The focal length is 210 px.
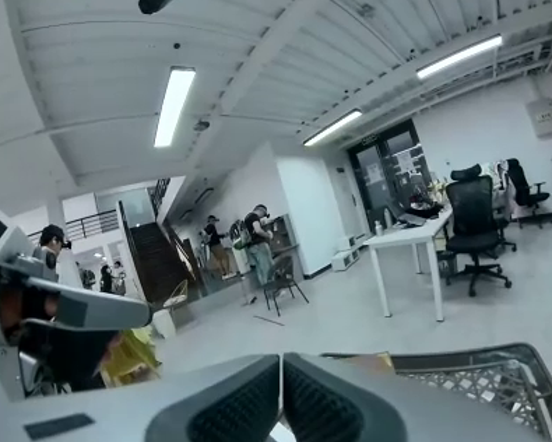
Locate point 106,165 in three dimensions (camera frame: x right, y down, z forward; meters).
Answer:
(-2.643, -0.936, 2.803)

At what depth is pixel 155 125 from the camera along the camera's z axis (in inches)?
97.85

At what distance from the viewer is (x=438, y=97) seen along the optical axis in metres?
3.160

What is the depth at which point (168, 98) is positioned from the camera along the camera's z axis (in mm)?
1633

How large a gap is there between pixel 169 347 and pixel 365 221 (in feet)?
16.042

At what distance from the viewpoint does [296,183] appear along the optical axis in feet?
13.011

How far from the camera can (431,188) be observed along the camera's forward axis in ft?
9.525

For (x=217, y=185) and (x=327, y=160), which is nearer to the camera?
(x=327, y=160)

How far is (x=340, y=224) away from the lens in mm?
4483

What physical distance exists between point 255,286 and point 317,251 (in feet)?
4.802

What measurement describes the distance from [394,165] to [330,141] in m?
1.634

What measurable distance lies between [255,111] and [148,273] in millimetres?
5018

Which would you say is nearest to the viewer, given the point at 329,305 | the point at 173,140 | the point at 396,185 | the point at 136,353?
the point at 136,353

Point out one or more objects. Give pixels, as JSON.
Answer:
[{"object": "mesh table", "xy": [482, 375]}]

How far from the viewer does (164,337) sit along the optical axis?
2.704 metres

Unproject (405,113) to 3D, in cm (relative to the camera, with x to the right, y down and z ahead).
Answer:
(259.6, -224.1, 369.9)

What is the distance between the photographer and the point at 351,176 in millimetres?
5254

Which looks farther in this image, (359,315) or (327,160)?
(327,160)
